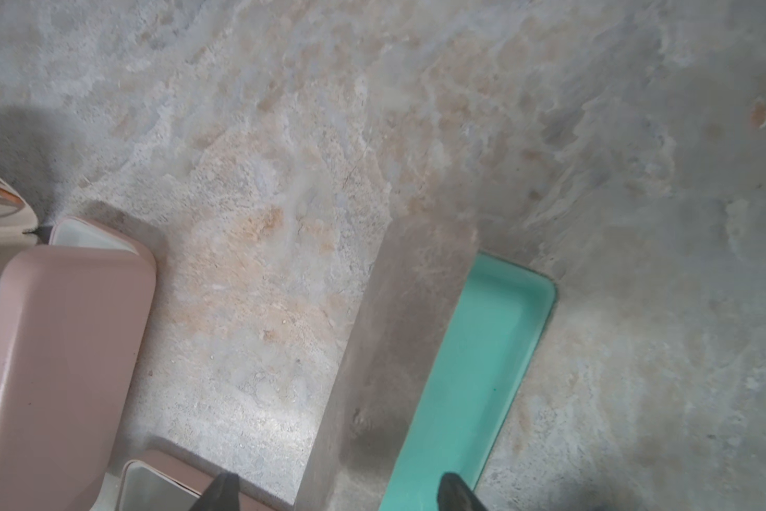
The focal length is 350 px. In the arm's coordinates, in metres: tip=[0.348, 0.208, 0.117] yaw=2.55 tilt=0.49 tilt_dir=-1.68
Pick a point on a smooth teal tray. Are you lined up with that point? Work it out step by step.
Smooth teal tray: at (478, 369)
Going straight down, the gripper lands at: (351, 454)
Error right in the picture ≈ 0.047 m
Error up in the picture ≈ 0.010 m
Picture right, in the arm's axes = (cos(yaw), sin(yaw)) = (cos(2.55), sin(2.55)) = (-0.830, 0.558)
Picture up, in the arm's axes = (-sin(yaw), cos(yaw)) = (-0.558, -0.830)
Move = error right * picture right + error up * picture up = 0.047 * (-0.830, 0.558) + 0.010 * (-0.558, -0.830) = (-0.045, 0.018) m
New position = tip + move = (0.348, 0.208) + (-0.045, 0.018) = (0.303, 0.226) m
Length of the move = sqrt((-0.045)^2 + 0.018^2) = 0.048 m
Lined up (within 0.02 m)? 0.048 >= 0.02, so no
